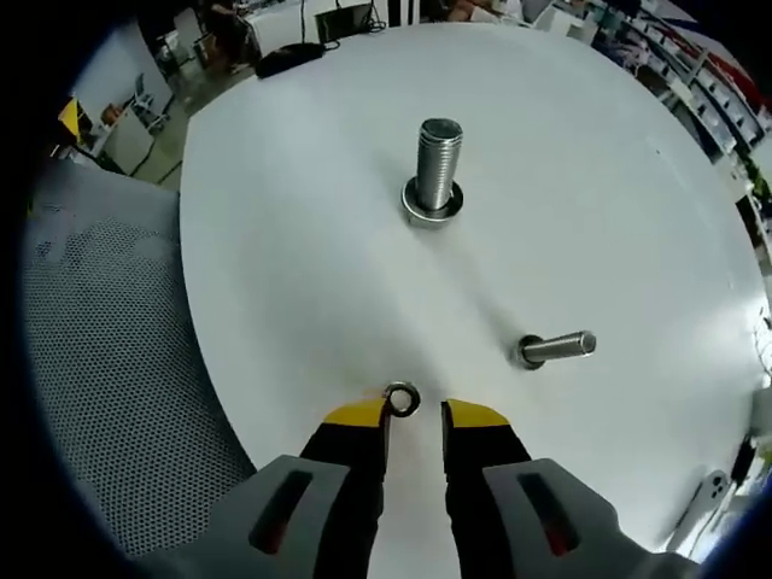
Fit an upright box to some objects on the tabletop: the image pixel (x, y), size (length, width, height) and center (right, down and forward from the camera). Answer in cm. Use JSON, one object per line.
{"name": "silver metal bolt", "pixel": [532, 351], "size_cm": [1.8, 1.2, 6.3], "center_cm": [7.4, 2.8, 9.9]}
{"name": "silver metal bolt", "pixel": [432, 197], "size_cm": [3.5, 2.7, 6.8], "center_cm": [2.4, -5.5, 12.5]}

